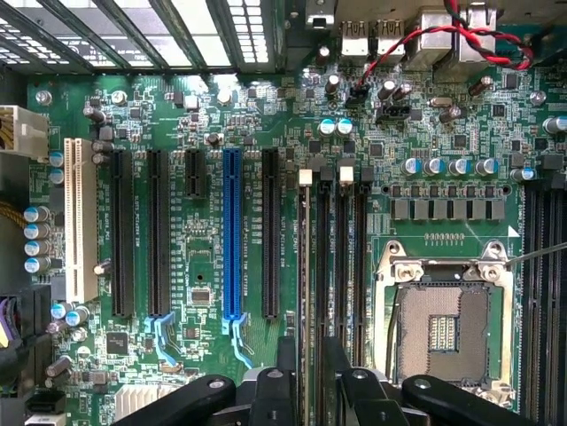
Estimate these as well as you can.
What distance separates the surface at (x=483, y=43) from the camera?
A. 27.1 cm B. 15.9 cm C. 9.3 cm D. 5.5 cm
B

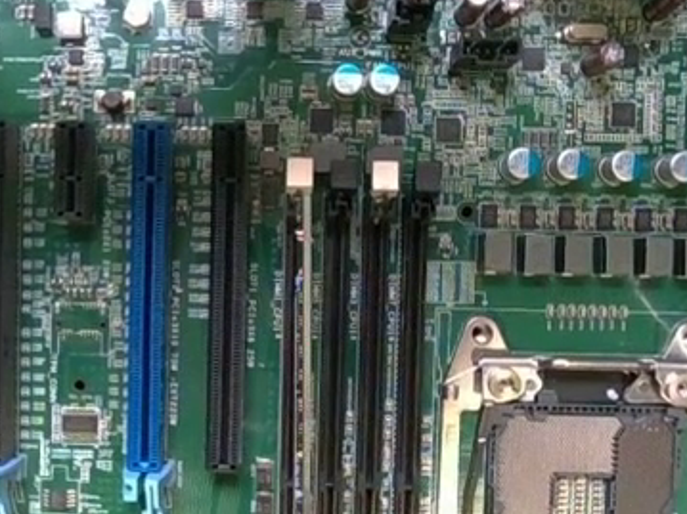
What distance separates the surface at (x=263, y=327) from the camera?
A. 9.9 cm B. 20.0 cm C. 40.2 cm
B

